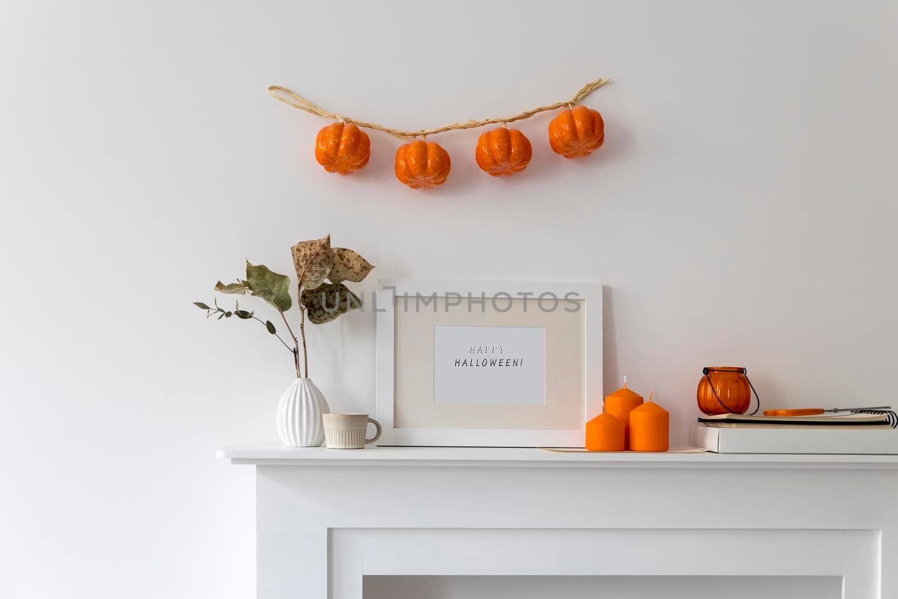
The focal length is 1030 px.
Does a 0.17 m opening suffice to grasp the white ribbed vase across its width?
yes

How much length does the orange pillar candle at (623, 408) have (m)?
approx. 0.12 m

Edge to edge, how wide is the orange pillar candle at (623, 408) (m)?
approx. 0.06 m

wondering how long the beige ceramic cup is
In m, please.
approx. 0.09 m

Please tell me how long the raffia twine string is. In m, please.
approx. 0.62 m

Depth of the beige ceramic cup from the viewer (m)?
approx. 1.71 m

